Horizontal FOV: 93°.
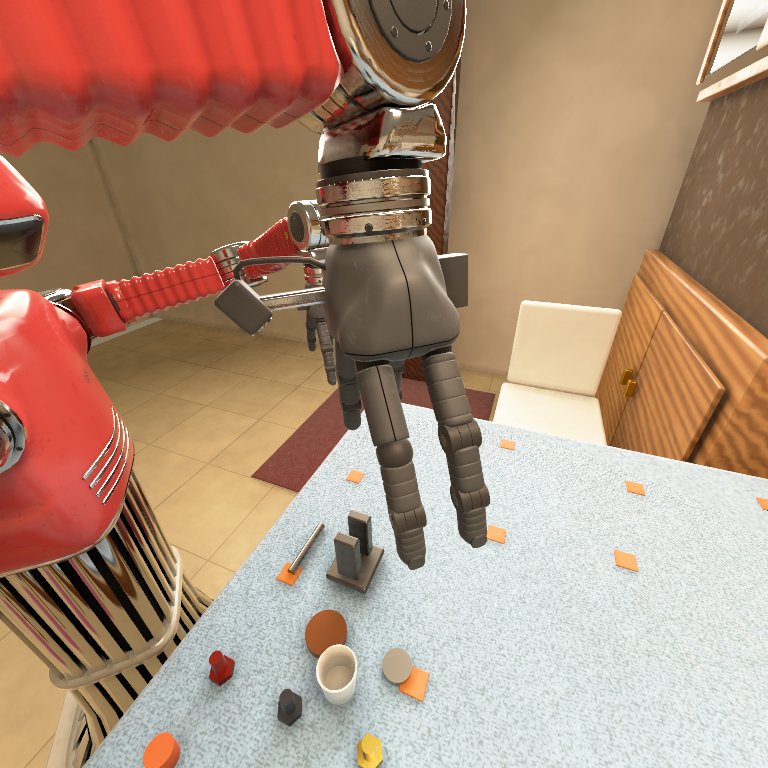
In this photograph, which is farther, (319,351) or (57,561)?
(319,351)

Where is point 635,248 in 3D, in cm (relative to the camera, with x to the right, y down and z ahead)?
(149.0, -80.3, 215.8)

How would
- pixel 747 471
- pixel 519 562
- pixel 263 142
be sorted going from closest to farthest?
pixel 519 562
pixel 747 471
pixel 263 142

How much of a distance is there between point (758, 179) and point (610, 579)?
4.229ft

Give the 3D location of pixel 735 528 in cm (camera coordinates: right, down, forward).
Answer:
(71.9, 29.5, 74.5)

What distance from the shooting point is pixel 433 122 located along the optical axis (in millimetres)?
166

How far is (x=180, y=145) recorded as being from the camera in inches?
116.65

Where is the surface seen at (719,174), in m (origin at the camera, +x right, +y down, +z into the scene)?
(1.259, -0.786, 1.366)

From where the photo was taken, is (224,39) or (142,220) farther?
(142,220)

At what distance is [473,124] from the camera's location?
216.7 centimetres

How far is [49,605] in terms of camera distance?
22.87 inches

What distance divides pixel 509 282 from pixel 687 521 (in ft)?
6.644

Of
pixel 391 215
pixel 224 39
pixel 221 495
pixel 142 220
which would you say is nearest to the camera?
pixel 224 39

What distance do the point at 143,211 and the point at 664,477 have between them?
14.181ft

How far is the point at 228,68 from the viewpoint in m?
0.117

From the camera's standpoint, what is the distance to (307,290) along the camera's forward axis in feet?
0.656

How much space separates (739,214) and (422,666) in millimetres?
1582

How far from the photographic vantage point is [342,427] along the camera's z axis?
7.495 ft

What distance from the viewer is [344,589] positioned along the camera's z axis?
0.647 m

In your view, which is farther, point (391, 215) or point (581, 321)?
point (581, 321)

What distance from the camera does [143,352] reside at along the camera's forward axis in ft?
10.865

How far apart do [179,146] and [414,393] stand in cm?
277.7

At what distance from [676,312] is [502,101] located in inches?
61.39
